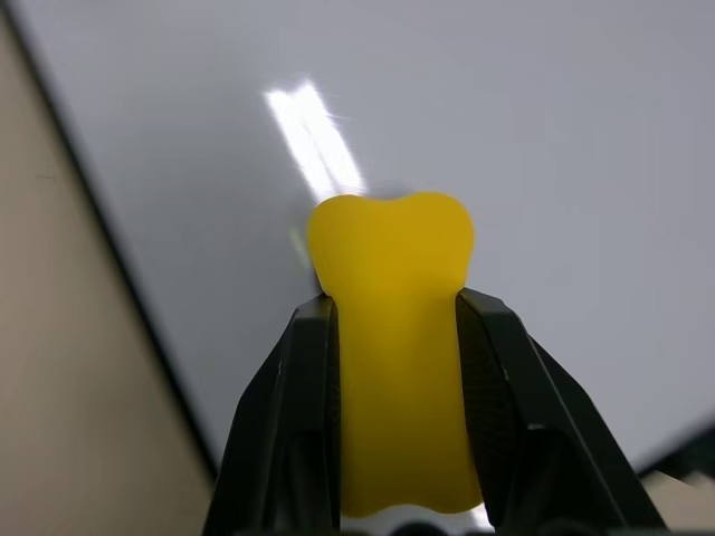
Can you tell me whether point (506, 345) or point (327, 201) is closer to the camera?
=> Point (506, 345) is nearer the lens.
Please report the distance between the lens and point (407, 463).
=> 0.084 m, roughly.
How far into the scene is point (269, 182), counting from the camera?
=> Somewhere near 0.115 m.
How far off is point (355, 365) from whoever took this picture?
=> Approximately 0.089 m.
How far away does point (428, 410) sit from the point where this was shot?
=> That's 0.087 m.
